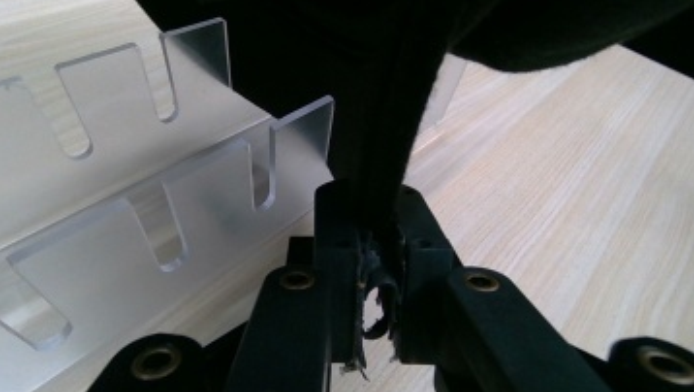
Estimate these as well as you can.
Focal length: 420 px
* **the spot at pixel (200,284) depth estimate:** 0.159 metres.
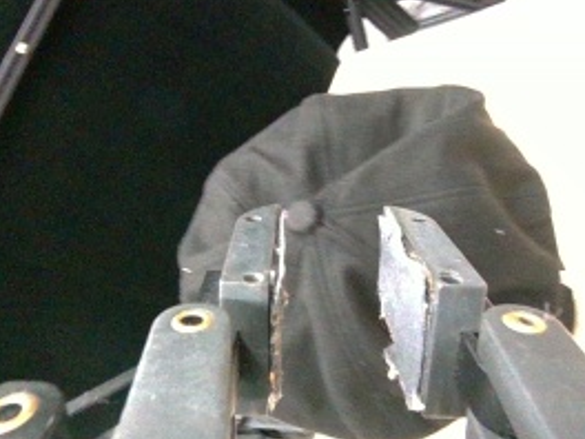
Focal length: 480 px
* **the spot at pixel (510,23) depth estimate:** 0.516 metres.
